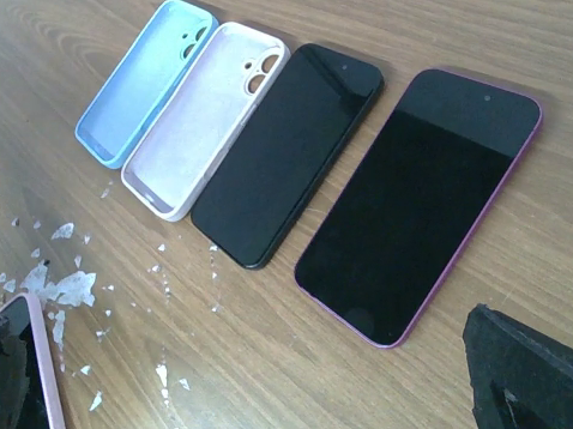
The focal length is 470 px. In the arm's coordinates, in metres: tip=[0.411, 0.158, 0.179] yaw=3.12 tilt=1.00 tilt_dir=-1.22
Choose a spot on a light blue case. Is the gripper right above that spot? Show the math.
Light blue case: pixel (143, 80)
Going straight down, the gripper lands at: (416, 372)
Error right in the picture ≈ -0.187 m
Error up in the picture ≈ 0.239 m
Picture right, in the arm's axes = (cos(yaw), sin(yaw)) = (cos(3.12), sin(3.12)) = (-1.000, 0.022)
Picture up, in the arm's axes = (-sin(yaw), cos(yaw)) = (-0.022, -1.000)
Move = error right * picture right + error up * picture up = -0.187 * (-1.000, 0.022) + 0.239 * (-0.022, -1.000) = (0.182, -0.243) m
Target = tip + move = (0.411, 0.158) + (0.182, -0.243) = (0.593, -0.085) m
Distance to move = sqrt(0.182^2 + (-0.243)^2) = 0.304 m
Lined up (within 0.02 m)? 0.304 >= 0.02, so no
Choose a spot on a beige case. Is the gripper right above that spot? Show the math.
Beige case: pixel (170, 165)
Going straight down, the gripper lands at: (416, 372)
Error right in the picture ≈ -0.153 m
Error up in the picture ≈ 0.149 m
Picture right, in the arm's axes = (cos(yaw), sin(yaw)) = (cos(3.12), sin(3.12)) = (-1.000, 0.022)
Picture up, in the arm's axes = (-sin(yaw), cos(yaw)) = (-0.022, -1.000)
Move = error right * picture right + error up * picture up = -0.153 * (-1.000, 0.022) + 0.149 * (-0.022, -1.000) = (0.150, -0.152) m
Target = tip + move = (0.411, 0.158) + (0.150, -0.152) = (0.561, 0.006) m
Distance to move = sqrt(0.150^2 + (-0.152)^2) = 0.214 m
Lined up (within 0.02 m)? 0.214 >= 0.02, so no
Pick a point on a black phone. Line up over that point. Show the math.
Black phone: pixel (297, 130)
Going straight down, the gripper lands at: (416, 372)
Error right in the picture ≈ -0.048 m
Error up in the picture ≈ 0.145 m
Picture right, in the arm's axes = (cos(yaw), sin(yaw)) = (cos(3.12), sin(3.12)) = (-1.000, 0.022)
Picture up, in the arm's axes = (-sin(yaw), cos(yaw)) = (-0.022, -1.000)
Move = error right * picture right + error up * picture up = -0.048 * (-1.000, 0.022) + 0.145 * (-0.022, -1.000) = (0.045, -0.146) m
Target = tip + move = (0.411, 0.158) + (0.045, -0.146) = (0.456, 0.012) m
Distance to move = sqrt(0.045^2 + (-0.146)^2) = 0.153 m
Lined up before the move (within 0.02 m)? 0.153 >= 0.02, so no
